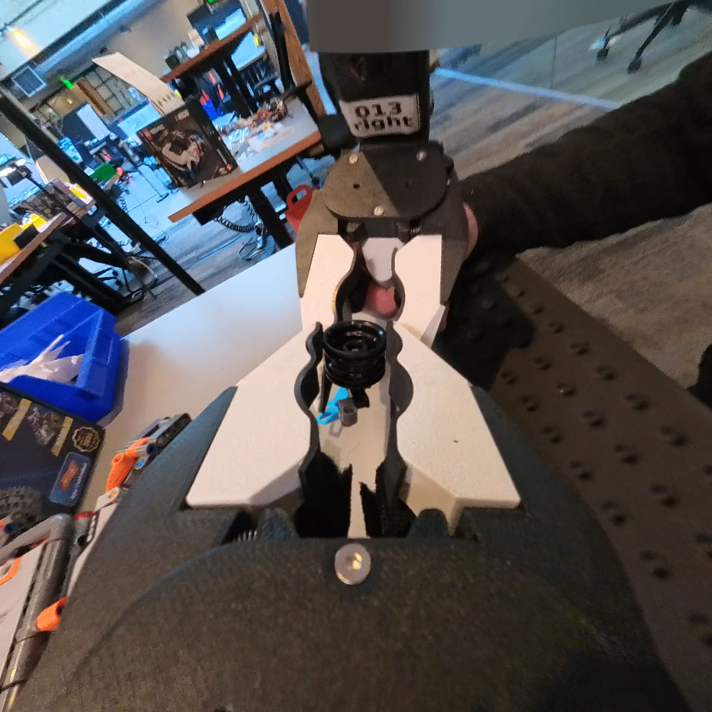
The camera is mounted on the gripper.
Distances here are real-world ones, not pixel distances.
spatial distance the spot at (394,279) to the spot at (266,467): 0.12 meters
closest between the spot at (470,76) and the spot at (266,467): the spot at (266,467)
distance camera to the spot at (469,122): 2.17 meters
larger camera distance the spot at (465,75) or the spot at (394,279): the spot at (465,75)
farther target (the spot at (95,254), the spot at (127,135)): the spot at (127,135)
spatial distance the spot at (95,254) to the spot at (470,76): 3.63 meters
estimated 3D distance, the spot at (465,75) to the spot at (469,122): 1.09 meters
